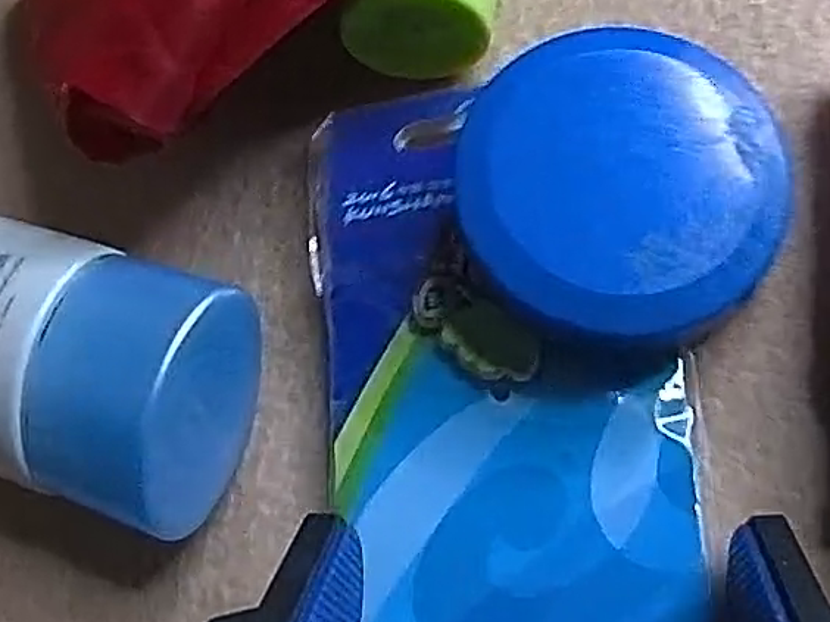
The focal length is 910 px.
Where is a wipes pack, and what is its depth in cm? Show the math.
Position in the image: (515, 480)
Edges: (332, 432), (693, 411)
Size in pixels = √((693 − 332)² + (432 − 411)²) = 362 px
Actual size ≈ 5.4 cm
Depth = focal length × actual size ÷ size in pixels = 910 × 5.4 ÷ 362 = 13.6 cm
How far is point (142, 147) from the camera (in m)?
0.14
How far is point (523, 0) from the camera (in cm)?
16.6
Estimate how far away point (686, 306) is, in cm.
12.3
